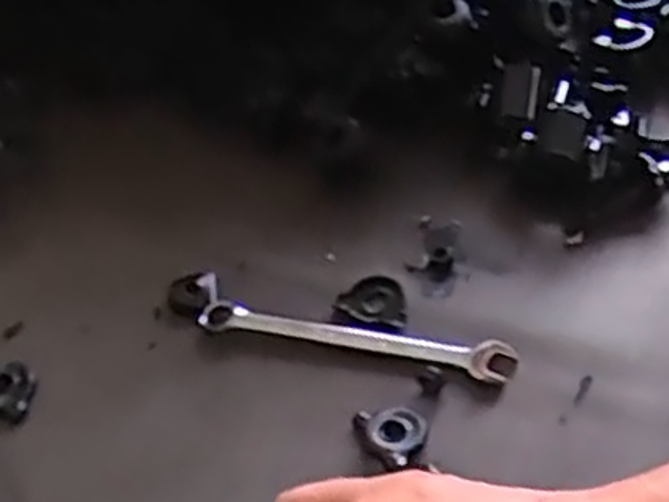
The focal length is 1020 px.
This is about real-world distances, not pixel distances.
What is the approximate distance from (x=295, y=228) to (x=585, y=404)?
0.20 m

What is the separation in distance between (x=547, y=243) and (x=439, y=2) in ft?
0.51

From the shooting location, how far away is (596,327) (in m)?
0.51

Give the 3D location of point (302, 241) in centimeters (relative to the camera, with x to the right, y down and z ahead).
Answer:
(-1.8, -0.5, 58.4)

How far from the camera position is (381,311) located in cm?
54.0

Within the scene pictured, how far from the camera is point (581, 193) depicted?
21.81 inches

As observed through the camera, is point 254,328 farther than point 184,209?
No

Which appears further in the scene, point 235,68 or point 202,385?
point 235,68

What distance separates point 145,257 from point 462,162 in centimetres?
18.9

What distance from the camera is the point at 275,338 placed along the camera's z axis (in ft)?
1.76

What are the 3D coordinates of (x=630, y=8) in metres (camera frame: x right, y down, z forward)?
(0.184, -0.151, 0.637)

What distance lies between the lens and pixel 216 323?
21.59 inches

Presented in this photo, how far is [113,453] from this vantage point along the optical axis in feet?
1.68

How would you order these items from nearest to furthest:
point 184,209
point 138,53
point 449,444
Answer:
point 449,444 < point 184,209 < point 138,53

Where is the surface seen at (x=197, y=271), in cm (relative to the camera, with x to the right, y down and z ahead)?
(-7.6, 1.2, 58.2)

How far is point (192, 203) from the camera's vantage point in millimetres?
622

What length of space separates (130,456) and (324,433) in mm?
97

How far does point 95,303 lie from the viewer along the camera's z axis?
57.8 cm

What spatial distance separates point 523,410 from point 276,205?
0.667ft

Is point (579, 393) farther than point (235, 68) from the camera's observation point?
No

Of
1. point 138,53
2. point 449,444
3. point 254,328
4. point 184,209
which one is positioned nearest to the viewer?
point 449,444

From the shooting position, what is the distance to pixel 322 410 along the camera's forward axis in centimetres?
50.6

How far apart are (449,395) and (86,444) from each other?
7.19 inches
